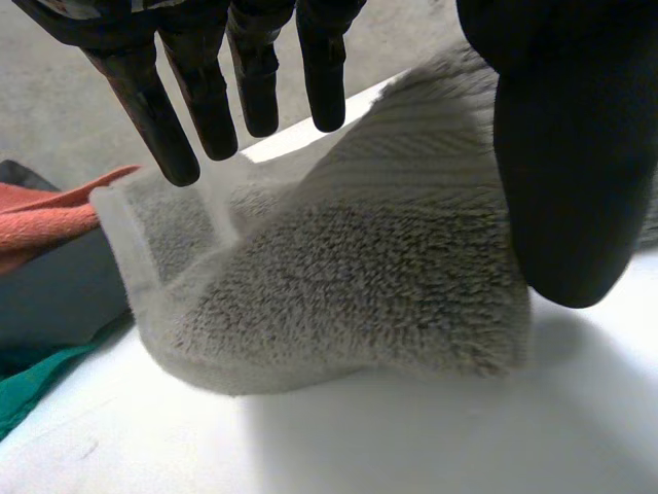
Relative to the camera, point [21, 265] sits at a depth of 217 millimetres.
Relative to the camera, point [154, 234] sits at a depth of 251 millimetres.
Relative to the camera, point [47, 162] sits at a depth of 617 millimetres.
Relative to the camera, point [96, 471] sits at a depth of 138 millimetres.
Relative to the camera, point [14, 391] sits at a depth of 189 millimetres.
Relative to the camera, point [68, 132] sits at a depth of 607 millimetres.
